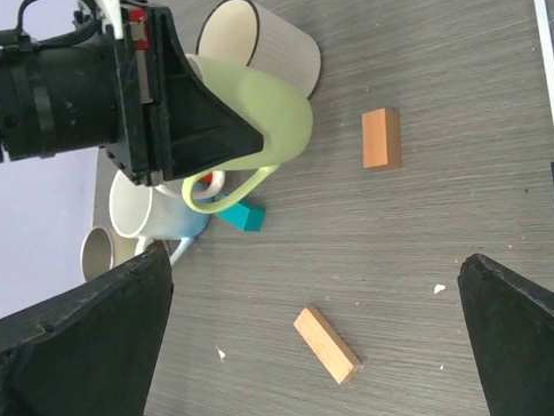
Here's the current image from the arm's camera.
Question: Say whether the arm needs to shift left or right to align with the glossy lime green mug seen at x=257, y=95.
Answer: It's left for the glossy lime green mug seen at x=257, y=95.

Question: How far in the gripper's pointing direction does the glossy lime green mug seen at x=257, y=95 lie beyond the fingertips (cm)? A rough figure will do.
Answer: Around 20cm forward.

